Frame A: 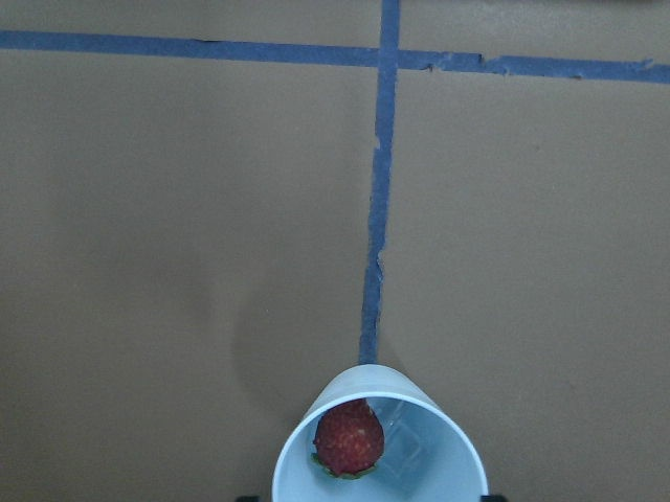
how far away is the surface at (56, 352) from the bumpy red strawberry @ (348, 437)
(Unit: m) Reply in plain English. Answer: Straight-line distance, the bumpy red strawberry @ (348, 437) to the surface at (56, 352): 0.163 meters.
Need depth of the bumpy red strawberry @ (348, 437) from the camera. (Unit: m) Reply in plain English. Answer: Along the camera's viewing axis, the bumpy red strawberry @ (348, 437) is 0.228 meters out.
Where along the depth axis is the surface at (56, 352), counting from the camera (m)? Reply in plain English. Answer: The distance between the lens and the surface at (56, 352) is 0.261 meters.
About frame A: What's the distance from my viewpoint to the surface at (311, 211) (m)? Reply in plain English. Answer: Measured from the camera, the surface at (311, 211) is 0.256 meters away.
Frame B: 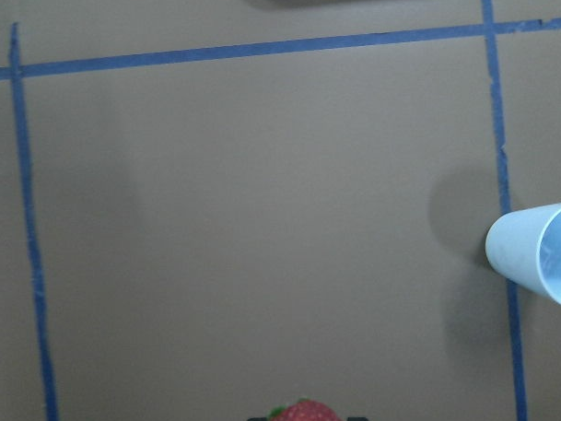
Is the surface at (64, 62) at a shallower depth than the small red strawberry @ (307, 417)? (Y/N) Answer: N
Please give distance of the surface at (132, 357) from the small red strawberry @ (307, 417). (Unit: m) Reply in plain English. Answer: Measured point to point, the surface at (132, 357) and the small red strawberry @ (307, 417) are 0.251 meters apart.
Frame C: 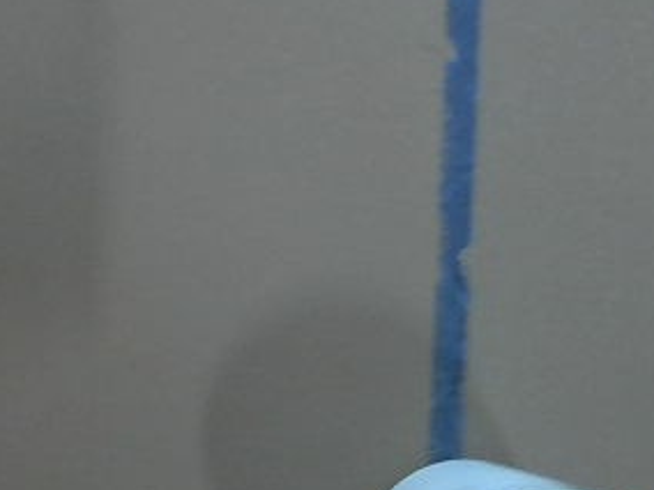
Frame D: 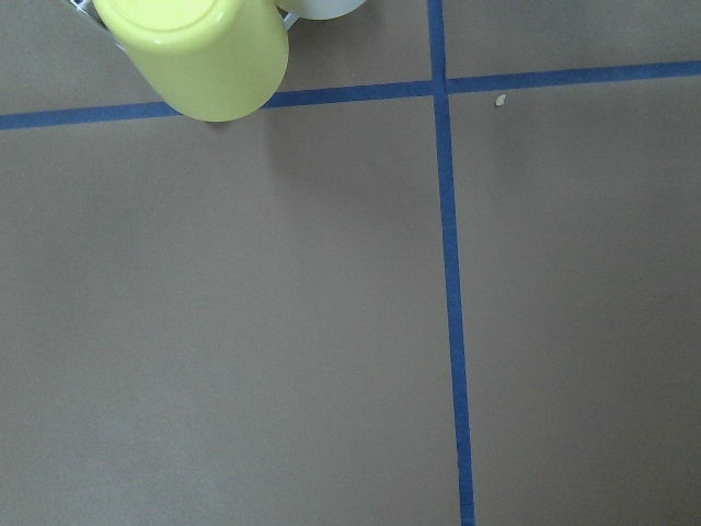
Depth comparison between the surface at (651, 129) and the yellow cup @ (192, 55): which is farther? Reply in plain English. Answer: Between the surface at (651, 129) and the yellow cup @ (192, 55), the one lying at greater depth is the surface at (651, 129).
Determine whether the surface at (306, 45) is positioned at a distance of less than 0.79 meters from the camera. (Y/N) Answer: Y
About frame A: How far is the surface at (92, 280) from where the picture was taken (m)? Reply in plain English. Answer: The surface at (92, 280) appears at a camera distance of 0.260 meters.
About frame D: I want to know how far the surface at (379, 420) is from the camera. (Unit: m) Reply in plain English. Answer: The distance from the camera to the surface at (379, 420) is 0.355 meters.
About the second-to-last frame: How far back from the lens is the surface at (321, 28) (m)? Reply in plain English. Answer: Relative to the camera, the surface at (321, 28) sits at a depth of 0.295 meters.
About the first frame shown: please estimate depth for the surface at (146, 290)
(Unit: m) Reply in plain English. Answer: The depth at the surface at (146, 290) is 0.259 meters.
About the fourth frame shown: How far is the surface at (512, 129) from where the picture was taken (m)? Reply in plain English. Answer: The camera is separated from the surface at (512, 129) by 0.339 meters.
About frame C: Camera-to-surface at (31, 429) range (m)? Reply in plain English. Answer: In camera coordinates, the surface at (31, 429) has a depth of 0.288 meters.
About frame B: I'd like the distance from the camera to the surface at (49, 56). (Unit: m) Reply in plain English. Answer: The surface at (49, 56) sits 0.346 meters from the camera.
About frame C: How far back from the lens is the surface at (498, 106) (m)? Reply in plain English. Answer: The surface at (498, 106) is at a depth of 0.300 meters.
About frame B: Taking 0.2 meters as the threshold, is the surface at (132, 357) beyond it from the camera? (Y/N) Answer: Y
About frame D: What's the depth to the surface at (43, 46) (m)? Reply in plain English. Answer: The depth at the surface at (43, 46) is 0.334 meters.
